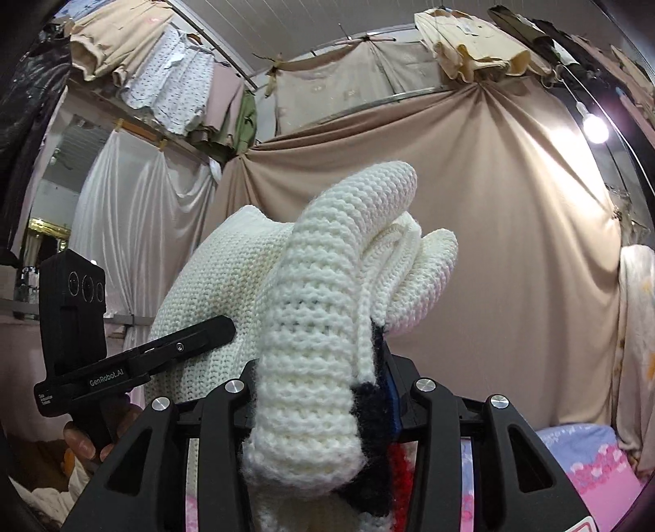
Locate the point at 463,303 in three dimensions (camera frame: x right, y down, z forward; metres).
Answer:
(0.342, 0.065, 0.577)

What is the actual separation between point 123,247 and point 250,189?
0.538 meters

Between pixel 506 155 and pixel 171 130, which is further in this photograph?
pixel 171 130

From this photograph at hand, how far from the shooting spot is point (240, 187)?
3.122ft

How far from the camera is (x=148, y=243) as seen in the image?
74.8 cm

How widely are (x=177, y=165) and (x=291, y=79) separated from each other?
0.696 m

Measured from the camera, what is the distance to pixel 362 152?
74.2 centimetres

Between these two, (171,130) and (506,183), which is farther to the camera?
(171,130)

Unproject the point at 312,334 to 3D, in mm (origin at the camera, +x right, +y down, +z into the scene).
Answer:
(-5, 17, 76)

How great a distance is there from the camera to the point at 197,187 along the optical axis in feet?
3.078

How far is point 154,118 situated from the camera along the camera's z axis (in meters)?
0.691

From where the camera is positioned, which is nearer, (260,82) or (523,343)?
(523,343)

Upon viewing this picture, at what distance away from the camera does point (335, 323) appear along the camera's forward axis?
79 mm

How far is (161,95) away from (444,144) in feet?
3.618

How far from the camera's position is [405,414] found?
7.1 centimetres

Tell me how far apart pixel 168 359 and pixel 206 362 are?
25mm

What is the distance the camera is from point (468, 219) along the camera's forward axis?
0.589m

